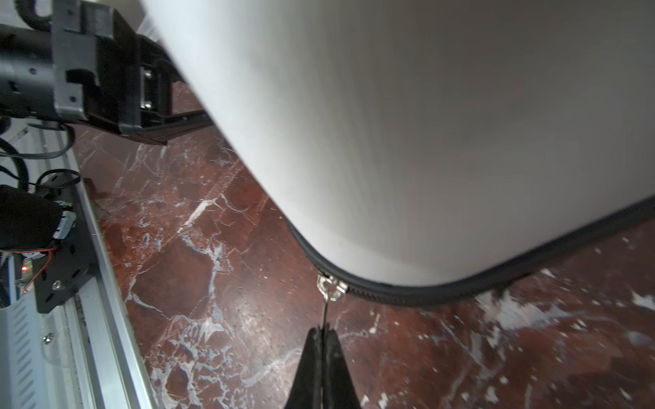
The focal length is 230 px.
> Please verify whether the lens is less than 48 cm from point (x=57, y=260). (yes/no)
yes
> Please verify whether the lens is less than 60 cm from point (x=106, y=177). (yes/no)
yes
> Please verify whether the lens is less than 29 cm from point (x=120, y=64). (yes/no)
yes
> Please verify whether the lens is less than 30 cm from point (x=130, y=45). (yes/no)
yes
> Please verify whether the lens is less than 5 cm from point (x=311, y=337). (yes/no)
no
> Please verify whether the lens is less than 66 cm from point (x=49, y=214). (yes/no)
yes
